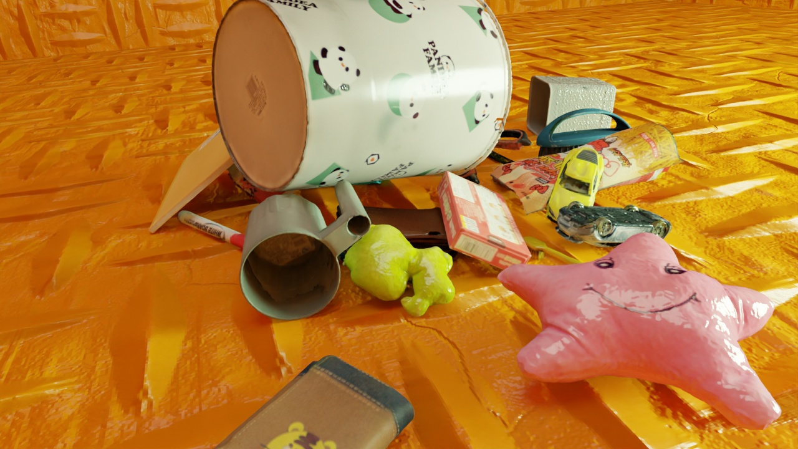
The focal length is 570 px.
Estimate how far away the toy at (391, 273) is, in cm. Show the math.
Endpoints: (352, 245), (454, 297)
Actual span ~ 10.2 cm
Span in the image = sqrt((454 - 352)**2 + (297 - 245)**2) = 114 px
Distance from the camera = focal length * actual span / span in the image = 570 * 10.2 / 114 = 51.0 cm
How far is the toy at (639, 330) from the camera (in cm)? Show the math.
Endpoints: (500, 273), (757, 332)
Actual span ~ 19.4 cm
Span in the image = sqrt((757 - 500)**2 + (332 - 273)**2) = 264 px
Distance from the camera = focal length * actual span / span in the image = 570 * 19.4 / 264 = 41.9 cm
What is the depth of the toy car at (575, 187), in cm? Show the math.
Endpoints: (583, 145), (556, 221)
Actual span ~ 9.0 cm
Span in the image = sqrt((583 - 556)**2 + (221 - 145)**2) = 81 px
Distance from the camera = focal length * actual span / span in the image = 570 * 9.0 / 81 = 63.3 cm
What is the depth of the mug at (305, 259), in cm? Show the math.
Endpoints: (290, 194), (290, 320)
Actual span ~ 11.5 cm
Span in the image = 320 - 194 = 126 px
Distance from the camera = focal length * actual span / span in the image = 570 * 11.5 / 126 = 52.0 cm
